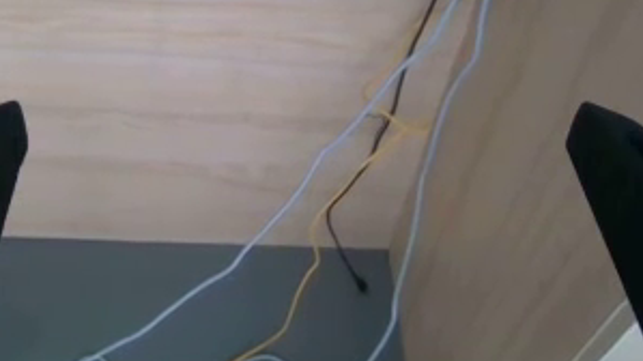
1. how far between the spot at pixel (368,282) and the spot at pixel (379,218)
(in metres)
0.114 meters
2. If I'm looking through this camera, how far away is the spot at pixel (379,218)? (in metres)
1.189 meters
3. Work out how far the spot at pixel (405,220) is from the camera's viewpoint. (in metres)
1.153 meters
